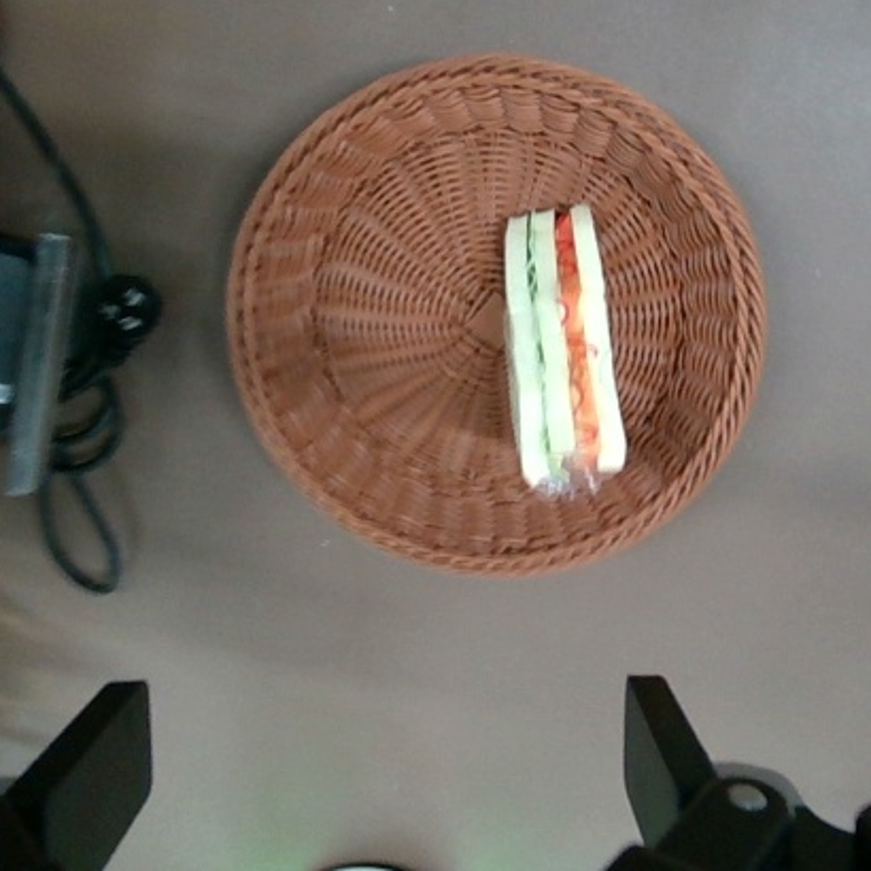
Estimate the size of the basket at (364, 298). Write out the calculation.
Actual span ≈ 28.8 cm
Edge pixels: (228, 315), (763, 315)
Apparent span = 763 − 228 = 535 px
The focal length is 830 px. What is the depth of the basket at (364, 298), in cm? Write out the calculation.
Distance from the camera = focal length × actual span ÷ apparent span = 830 × 28.8 ÷ 535 = 44.7 cm
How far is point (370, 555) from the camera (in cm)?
55.5
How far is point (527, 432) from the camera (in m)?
0.399
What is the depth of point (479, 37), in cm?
44.9
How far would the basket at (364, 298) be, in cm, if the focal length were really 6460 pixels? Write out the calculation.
Distance from the camera = focal length × actual span ÷ apparent span = 6460 × 28.8 ÷ 535 = 347.8 cm
